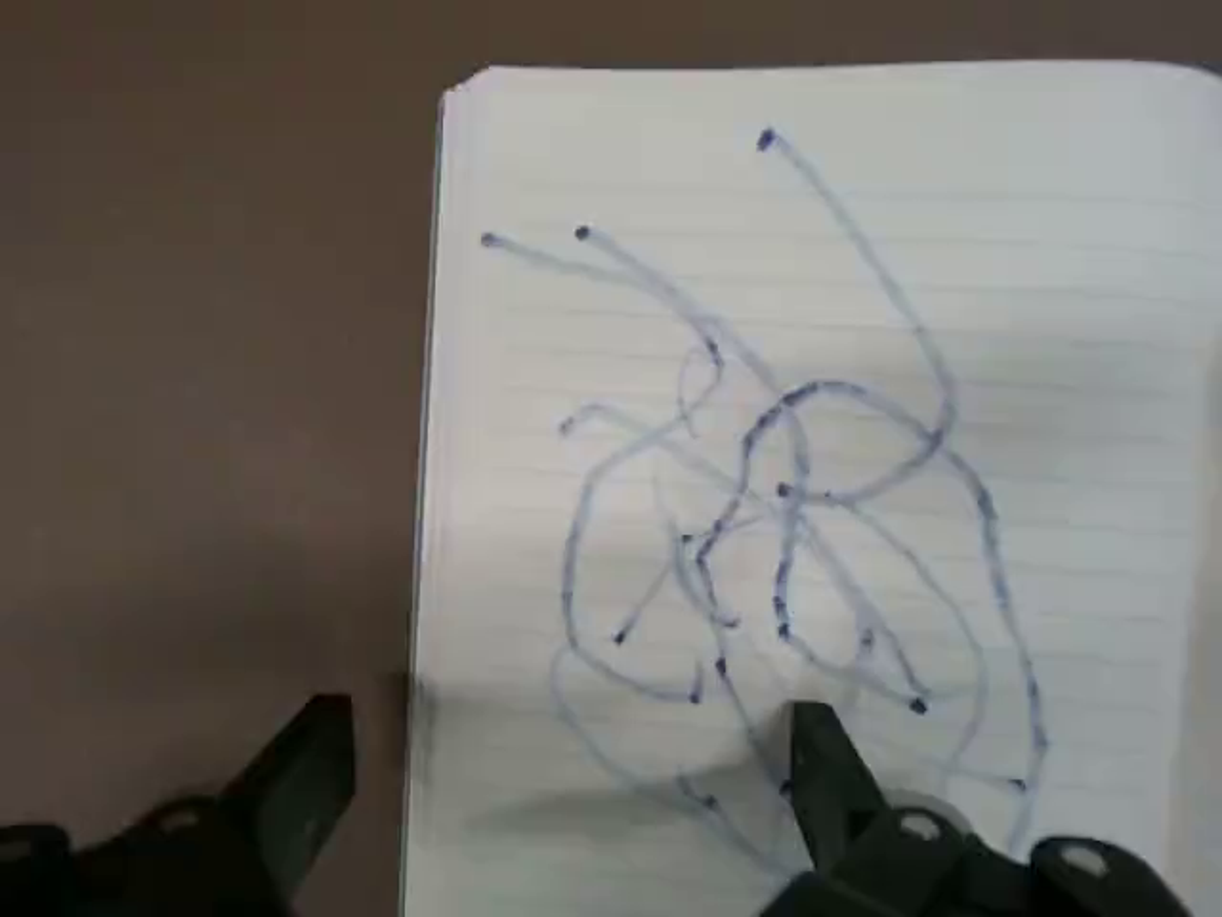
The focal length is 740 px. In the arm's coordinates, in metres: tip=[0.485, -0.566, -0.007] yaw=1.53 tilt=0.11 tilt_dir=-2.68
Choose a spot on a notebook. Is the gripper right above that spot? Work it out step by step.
Notebook: pixel (821, 363)
Spot straight below the gripper: (575, 709)
Error right in the picture ≈ 0.049 m
Error up in the picture ≈ 0.070 m
Picture right, in the arm's axes = (cos(yaw), sin(yaw)) = (cos(1.53), sin(1.53)) = (0.041, 0.999)
Picture up, in the arm's axes = (-sin(yaw), cos(yaw)) = (-0.999, 0.041)
Move = error right × picture right + error up × picture up = 0.049 × (0.041, 0.999) + 0.070 × (-0.999, 0.041) = (-0.068, 0.052) m
New position = tip + move = (0.485, -0.566) + (-0.068, 0.052) = (0.417, -0.514) m
Length of the move = √((-0.068)² + 0.052²) = 0.086 m
Lined up (within 0.02 m)? 0.086 ≥ 0.02, so no
